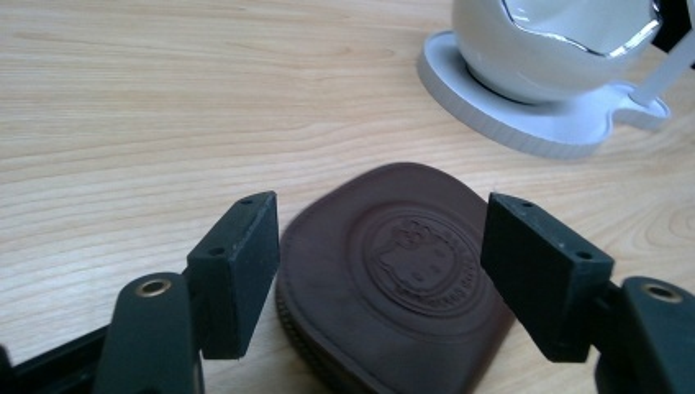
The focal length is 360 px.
Input: Which is the more distant of the spot at pixel x=122, y=222 and the spot at pixel x=492, y=263?
Options: the spot at pixel x=492, y=263 | the spot at pixel x=122, y=222
Output: the spot at pixel x=122, y=222
Input: Give the depth of the spot at pixel x=600, y=245 relative to the camera.
Options: 2.9 cm | 10.9 cm | 5.7 cm | 21.2 cm
Output: 21.2 cm
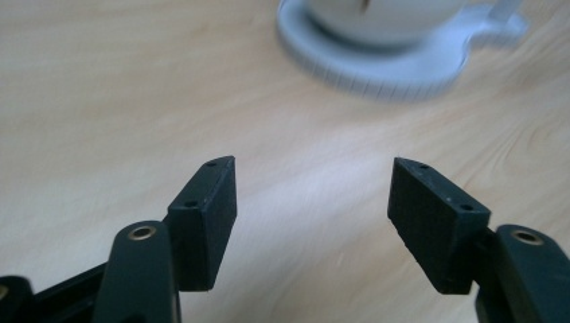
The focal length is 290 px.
Input: Which is the more distant of the spot at pixel x=90, y=199 and the spot at pixel x=132, y=73?
Options: the spot at pixel x=90, y=199 | the spot at pixel x=132, y=73
Output: the spot at pixel x=132, y=73
Input: Give the depth of the spot at pixel x=200, y=201 relative to the camera.
Options: 3.9 cm | 13.6 cm | 2.1 cm | 7.3 cm
Output: 7.3 cm
